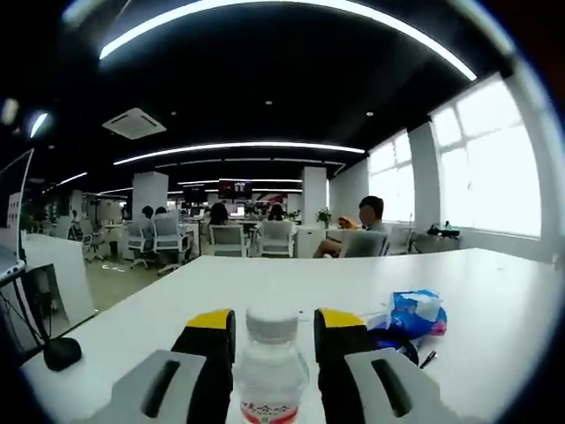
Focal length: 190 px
**Question:** Please compare the surface at (282, 200) and the surface at (373, 312) and say which is nearer to the camera.
1) the surface at (373, 312) 2) the surface at (282, 200)
**Answer:** 1)

**Question:** I want to know how far the surface at (387, 147) is from the camera.
1) 691 centimetres 2) 1191 centimetres 3) 401 centimetres
**Answer:** 3)

**Question:** How far does the camera sit from the surface at (181, 145)?
1) 722 centimetres 2) 421 centimetres
**Answer:** 2)

**Question:** Report the depth value at the surface at (226, 153).
1) 509 centimetres 2) 993 centimetres 3) 1938 centimetres
**Answer:** 1)

